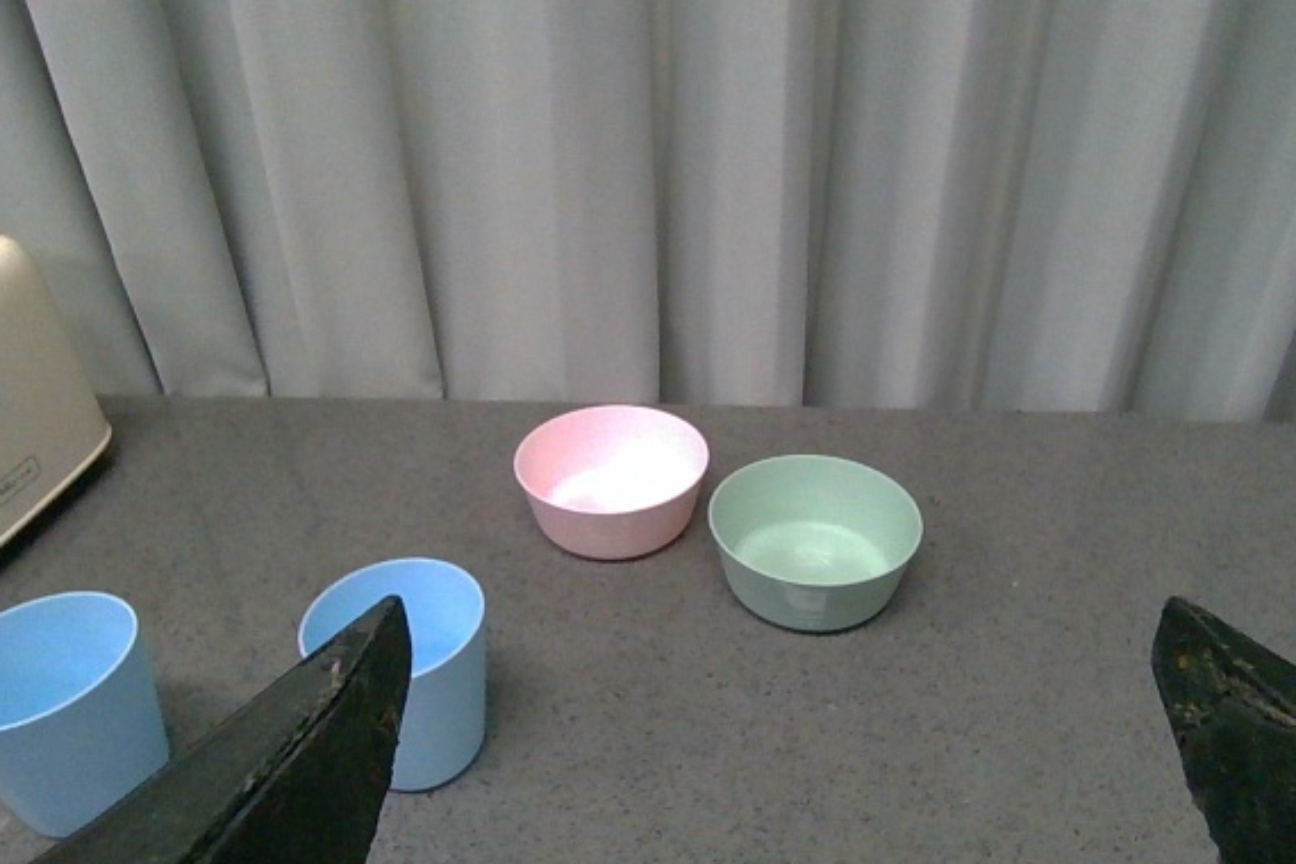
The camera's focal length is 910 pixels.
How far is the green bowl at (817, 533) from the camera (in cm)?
52.3
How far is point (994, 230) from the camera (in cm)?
68.8
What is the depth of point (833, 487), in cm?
56.2
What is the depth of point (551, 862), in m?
0.379
